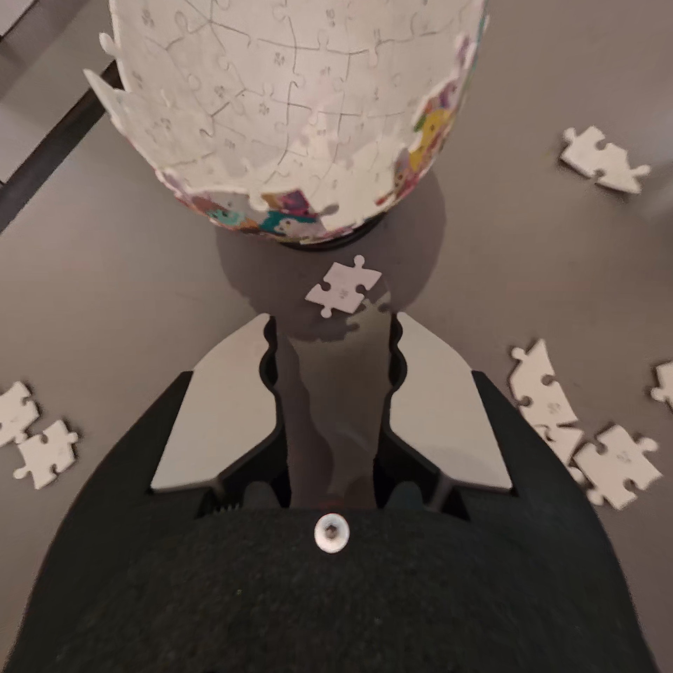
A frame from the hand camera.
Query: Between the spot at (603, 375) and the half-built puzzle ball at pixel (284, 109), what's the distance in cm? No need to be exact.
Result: 21 cm
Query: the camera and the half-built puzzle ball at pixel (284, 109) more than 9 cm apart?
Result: yes
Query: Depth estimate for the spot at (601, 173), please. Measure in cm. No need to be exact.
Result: 15 cm
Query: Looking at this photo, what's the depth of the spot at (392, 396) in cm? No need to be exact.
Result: 8 cm
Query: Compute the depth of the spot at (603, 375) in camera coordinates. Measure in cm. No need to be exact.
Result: 14 cm
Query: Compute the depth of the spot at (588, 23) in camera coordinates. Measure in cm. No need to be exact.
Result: 16 cm
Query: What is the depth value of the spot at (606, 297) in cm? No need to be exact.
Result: 14 cm
